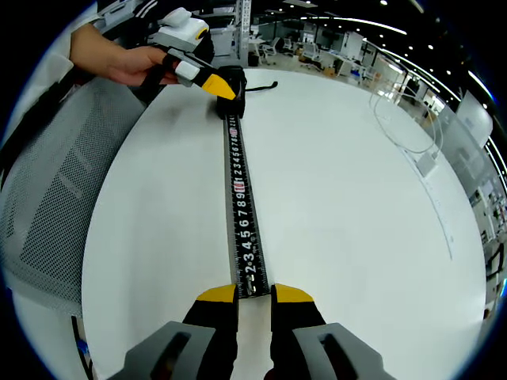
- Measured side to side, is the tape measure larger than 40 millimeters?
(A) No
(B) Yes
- (A)
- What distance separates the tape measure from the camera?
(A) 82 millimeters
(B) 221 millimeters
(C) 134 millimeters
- (C)
